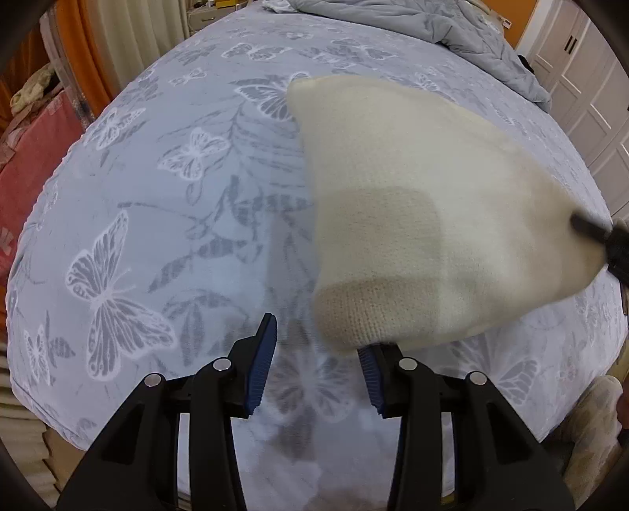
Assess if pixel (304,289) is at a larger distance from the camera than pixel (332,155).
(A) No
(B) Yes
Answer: B
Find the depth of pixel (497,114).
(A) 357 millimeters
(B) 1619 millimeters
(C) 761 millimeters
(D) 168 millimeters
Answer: A
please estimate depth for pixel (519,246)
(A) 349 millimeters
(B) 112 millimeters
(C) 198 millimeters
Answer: B
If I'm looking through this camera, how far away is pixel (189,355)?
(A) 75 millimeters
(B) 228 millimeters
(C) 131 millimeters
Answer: C
